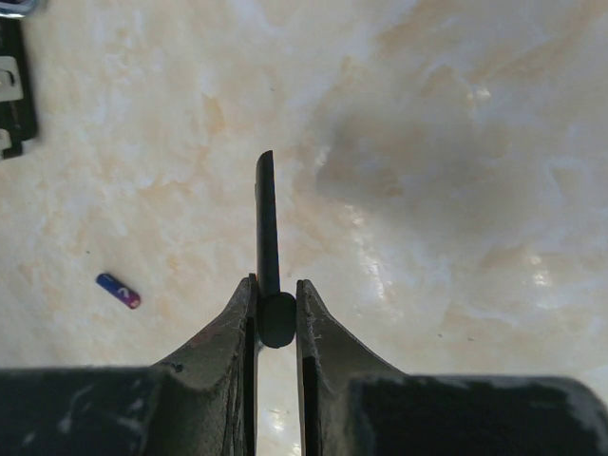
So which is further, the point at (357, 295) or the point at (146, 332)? point at (146, 332)
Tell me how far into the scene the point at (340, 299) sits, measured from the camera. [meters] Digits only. 0.207
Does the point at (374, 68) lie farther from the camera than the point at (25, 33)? nope
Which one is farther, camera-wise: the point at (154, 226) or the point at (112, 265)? point at (112, 265)
